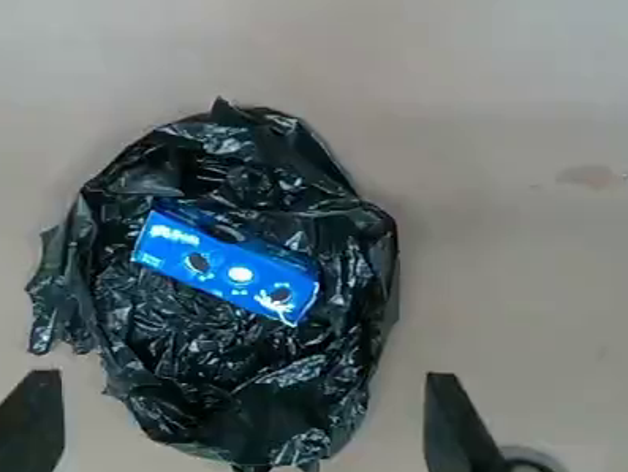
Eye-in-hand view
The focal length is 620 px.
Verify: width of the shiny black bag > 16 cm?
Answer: yes
